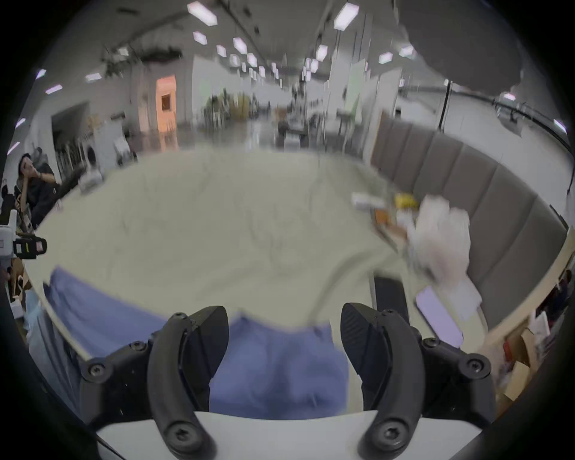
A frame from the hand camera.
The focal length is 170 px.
Quick sanity check: point 200,176 more than 100 cm out from the camera? (Y/N) -> N
Quick sanity check: point 368,93 more than 200 cm out from the camera? (Y/N) -> Y
Quick sanity check: point 249,301 more than 45 cm out from the camera? (Y/N) -> N
Quick sanity check: point 304,127 more than 180 cm out from the camera? (Y/N) -> Y
